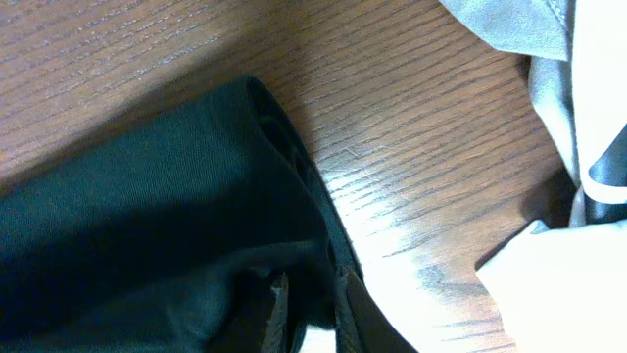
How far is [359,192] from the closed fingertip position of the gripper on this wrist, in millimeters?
71

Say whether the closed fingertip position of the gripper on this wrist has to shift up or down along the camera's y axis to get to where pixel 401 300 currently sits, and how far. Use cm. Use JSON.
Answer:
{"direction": "down", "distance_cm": 3.9}

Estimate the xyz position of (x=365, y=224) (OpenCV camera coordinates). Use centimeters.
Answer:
(2.8, 2.5, 16.4)

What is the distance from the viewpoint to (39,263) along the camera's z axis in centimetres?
15.8

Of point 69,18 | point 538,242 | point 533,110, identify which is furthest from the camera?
point 538,242

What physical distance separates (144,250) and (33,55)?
95 millimetres

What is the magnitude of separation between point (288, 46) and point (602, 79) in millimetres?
111

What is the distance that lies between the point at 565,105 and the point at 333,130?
0.090 meters

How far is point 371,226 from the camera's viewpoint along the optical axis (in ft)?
0.540

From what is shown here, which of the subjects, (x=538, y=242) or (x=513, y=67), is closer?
(x=513, y=67)

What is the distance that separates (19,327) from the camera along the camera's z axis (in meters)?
0.169

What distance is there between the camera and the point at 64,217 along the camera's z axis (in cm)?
15.0

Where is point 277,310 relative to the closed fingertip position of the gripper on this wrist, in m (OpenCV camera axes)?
(-0.007, -0.005, -0.024)

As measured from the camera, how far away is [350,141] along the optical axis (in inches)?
5.71

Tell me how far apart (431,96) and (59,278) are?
0.667 feet

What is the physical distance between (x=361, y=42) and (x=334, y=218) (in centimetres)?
8.2

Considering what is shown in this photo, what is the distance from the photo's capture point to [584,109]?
0.371ft

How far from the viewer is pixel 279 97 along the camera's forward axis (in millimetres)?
136

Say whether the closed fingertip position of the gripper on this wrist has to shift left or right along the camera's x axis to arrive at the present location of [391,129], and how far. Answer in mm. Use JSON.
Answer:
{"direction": "right", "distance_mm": 37}

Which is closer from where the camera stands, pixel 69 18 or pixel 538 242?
pixel 69 18

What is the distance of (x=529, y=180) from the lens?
15.7 cm

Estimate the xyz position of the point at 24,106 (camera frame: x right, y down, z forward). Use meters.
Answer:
(-0.121, -0.029, 0.133)

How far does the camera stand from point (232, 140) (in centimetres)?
13.8

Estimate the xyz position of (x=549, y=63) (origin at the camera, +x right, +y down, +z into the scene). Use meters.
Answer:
(0.087, -0.041, 0.115)

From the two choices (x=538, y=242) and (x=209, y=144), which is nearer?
(x=209, y=144)

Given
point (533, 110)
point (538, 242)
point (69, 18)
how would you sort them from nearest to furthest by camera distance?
point (69, 18), point (533, 110), point (538, 242)

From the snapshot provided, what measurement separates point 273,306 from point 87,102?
12.3 centimetres
